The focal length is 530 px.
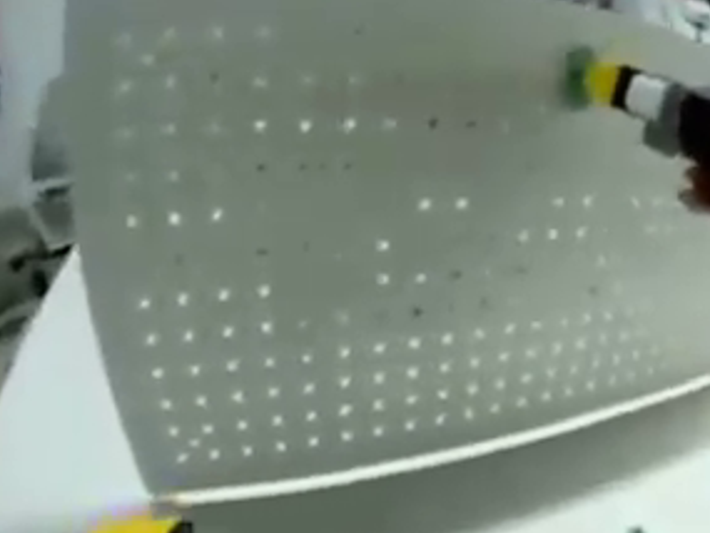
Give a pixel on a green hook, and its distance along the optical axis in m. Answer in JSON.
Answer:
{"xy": [579, 75], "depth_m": 0.318}

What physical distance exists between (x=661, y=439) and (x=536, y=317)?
20.7 cm

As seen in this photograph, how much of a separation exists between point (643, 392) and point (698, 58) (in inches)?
13.34

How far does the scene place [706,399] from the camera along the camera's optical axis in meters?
0.485

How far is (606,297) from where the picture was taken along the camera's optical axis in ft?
1.336

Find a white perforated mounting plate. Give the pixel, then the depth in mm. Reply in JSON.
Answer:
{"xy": [397, 237], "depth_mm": 337}

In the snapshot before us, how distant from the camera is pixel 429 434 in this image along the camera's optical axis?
418 millimetres

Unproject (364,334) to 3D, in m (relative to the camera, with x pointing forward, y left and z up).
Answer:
(0.362, -0.006, -0.047)

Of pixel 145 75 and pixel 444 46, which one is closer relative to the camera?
pixel 145 75

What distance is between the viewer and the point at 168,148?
11.03 inches

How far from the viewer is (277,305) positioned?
33.6 centimetres

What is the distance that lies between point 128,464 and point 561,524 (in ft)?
1.213

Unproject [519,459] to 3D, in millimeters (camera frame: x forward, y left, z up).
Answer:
(431, -140, -172)

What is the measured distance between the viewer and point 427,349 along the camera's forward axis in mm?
380

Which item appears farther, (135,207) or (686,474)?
(686,474)

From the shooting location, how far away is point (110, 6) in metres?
0.240

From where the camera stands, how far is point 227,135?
286mm

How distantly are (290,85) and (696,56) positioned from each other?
31.1 cm

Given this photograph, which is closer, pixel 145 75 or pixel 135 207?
pixel 145 75
